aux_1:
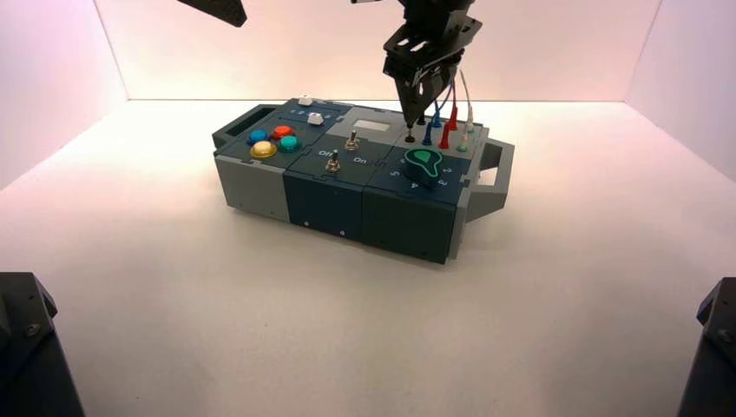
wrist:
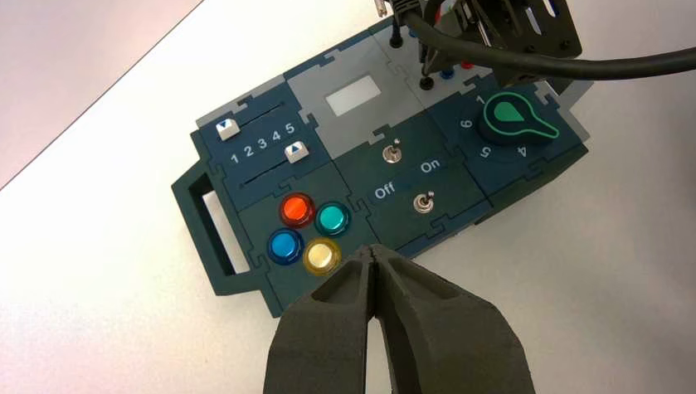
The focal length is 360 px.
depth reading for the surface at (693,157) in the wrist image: 389 mm
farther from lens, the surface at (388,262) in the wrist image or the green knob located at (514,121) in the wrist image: the green knob located at (514,121) in the wrist image
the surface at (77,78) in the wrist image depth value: 447 mm
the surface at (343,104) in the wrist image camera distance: 347 mm
